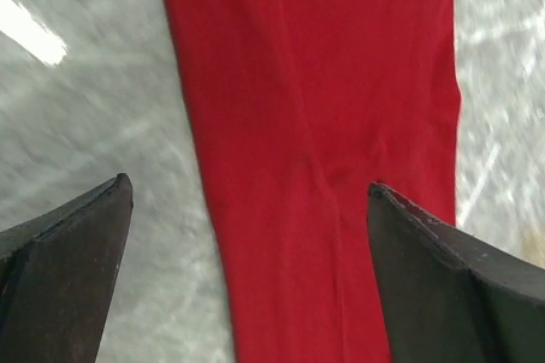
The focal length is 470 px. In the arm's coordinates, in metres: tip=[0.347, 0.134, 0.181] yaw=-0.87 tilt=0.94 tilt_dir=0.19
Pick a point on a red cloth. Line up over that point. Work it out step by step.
Red cloth: pixel (309, 5)
Where the gripper would land: (109, 140)
Gap right in the image ~ 0.143 m
Gap up in the image ~ 0.093 m
Image right, in the arm's axes = (cos(yaw), sin(yaw)) = (cos(-0.87), sin(-0.87)) = (0.645, -0.764)
Image up, in the arm's axes = (-sin(yaw), cos(yaw)) = (0.764, 0.645)
Move = gap right * image right + gap up * image up = 0.143 * (0.645, -0.764) + 0.093 * (0.764, 0.645) = (0.163, -0.049) m
Goal = tip + move = (0.347, 0.134) + (0.163, -0.049) = (0.510, 0.085) m
Length of the move = sqrt(0.163**2 + (-0.049)**2) = 0.170 m
Lined up to begin with (within 0.02 m)? 0.170 >= 0.02, so no
